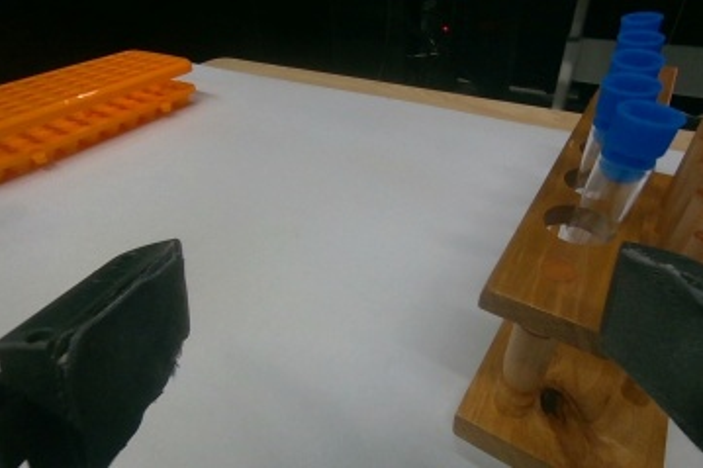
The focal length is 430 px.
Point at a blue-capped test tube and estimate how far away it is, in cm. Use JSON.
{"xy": [645, 126], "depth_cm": 10.8}
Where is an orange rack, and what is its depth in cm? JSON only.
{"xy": [22, 122], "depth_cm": 36.3}
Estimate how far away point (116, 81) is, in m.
0.434
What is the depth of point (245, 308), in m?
0.235
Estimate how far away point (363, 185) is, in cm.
33.1
